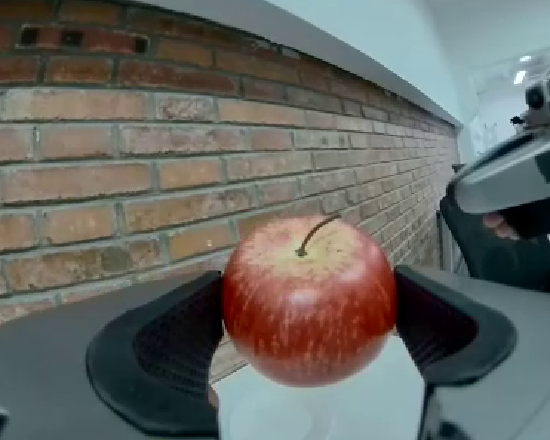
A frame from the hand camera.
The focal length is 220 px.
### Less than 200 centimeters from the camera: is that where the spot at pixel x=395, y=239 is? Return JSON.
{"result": true}

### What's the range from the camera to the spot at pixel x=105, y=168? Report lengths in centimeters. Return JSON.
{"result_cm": 28.2}

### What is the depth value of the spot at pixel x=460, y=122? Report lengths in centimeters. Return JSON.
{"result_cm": 166.0}

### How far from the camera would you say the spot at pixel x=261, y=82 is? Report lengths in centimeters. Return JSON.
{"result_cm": 42.5}

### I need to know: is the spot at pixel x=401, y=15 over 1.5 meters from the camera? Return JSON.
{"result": false}

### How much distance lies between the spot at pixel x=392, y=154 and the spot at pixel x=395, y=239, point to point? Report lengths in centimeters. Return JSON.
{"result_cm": 34.7}

